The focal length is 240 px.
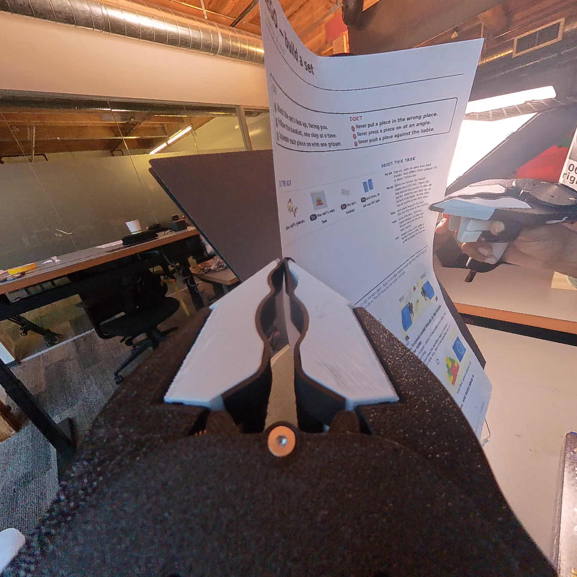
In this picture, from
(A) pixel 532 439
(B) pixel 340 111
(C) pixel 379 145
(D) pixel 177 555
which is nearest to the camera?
(D) pixel 177 555

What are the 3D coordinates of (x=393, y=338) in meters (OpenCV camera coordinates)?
(0.036, 0.017, 0.084)

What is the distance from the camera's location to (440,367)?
28.4cm

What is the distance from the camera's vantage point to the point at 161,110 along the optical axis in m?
3.13

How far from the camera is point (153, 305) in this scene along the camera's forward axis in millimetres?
2005

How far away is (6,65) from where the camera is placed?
7.152 feet

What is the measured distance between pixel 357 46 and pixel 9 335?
565.2 centimetres

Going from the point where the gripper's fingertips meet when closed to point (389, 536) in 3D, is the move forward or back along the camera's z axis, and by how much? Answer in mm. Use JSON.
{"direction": "back", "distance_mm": 113}

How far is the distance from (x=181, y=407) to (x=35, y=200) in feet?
11.81

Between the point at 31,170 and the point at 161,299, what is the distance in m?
2.02

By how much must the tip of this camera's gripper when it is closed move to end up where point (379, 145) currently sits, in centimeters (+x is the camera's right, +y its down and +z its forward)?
(7.0, -9.7, 3.5)

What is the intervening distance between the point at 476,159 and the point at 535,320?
0.43 meters

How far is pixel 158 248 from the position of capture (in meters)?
1.34

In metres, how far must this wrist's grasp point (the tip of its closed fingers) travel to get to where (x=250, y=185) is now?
0.16

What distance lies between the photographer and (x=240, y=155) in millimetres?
298

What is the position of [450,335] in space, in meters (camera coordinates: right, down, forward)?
(0.211, 0.061, 0.316)

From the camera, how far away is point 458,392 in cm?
29.9

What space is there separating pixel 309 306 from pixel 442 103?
0.23 m

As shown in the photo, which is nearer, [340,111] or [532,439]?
[340,111]

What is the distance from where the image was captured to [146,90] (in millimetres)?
2922

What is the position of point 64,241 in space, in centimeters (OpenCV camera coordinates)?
(-242.1, -50.8, 261.6)

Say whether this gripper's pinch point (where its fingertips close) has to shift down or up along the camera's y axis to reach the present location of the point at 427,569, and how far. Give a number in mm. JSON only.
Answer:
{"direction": "down", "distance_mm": 58}

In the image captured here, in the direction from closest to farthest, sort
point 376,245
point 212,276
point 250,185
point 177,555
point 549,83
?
point 177,555 → point 376,245 → point 250,185 → point 549,83 → point 212,276

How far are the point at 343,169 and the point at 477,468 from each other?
6.74 inches

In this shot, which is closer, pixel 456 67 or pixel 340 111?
pixel 340 111

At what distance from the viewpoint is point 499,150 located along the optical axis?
0.46m

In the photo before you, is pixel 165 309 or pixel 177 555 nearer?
pixel 177 555
